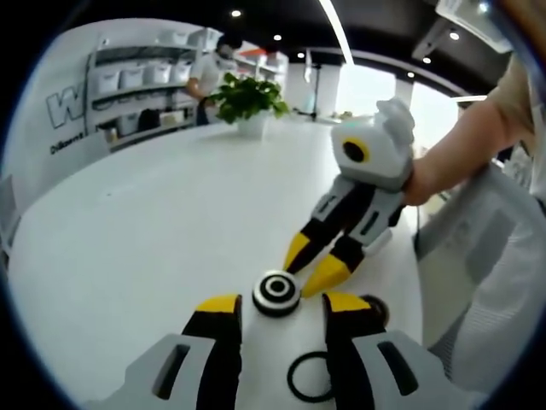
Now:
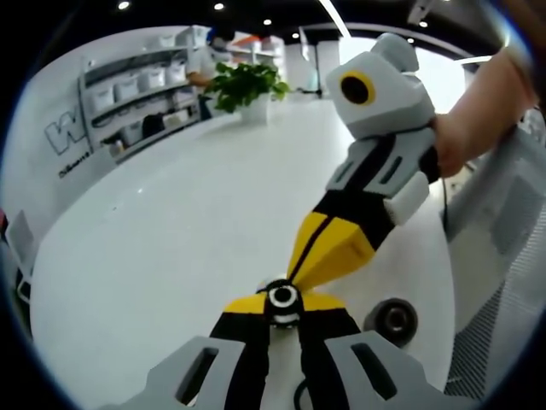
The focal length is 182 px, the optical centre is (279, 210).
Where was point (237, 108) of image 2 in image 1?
[236, 120]
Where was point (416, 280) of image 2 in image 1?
[387, 286]
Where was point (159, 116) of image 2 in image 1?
[157, 112]
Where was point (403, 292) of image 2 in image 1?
[377, 291]
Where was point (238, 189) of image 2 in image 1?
[234, 196]
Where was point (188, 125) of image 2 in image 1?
[182, 127]
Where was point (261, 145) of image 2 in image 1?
[256, 159]
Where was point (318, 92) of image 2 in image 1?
[313, 115]
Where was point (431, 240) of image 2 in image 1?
[402, 257]
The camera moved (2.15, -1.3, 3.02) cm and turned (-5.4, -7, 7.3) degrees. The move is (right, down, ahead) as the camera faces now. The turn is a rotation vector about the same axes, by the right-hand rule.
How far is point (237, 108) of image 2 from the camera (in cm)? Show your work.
Same point in image 1: (236, 120)
Lens distortion: too large to triangulate
Depth by eye ≈ 66.5 cm
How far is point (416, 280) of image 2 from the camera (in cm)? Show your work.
Same point in image 1: (387, 286)
Lens distortion: too large to triangulate
Depth by eye ≈ 12.8 cm
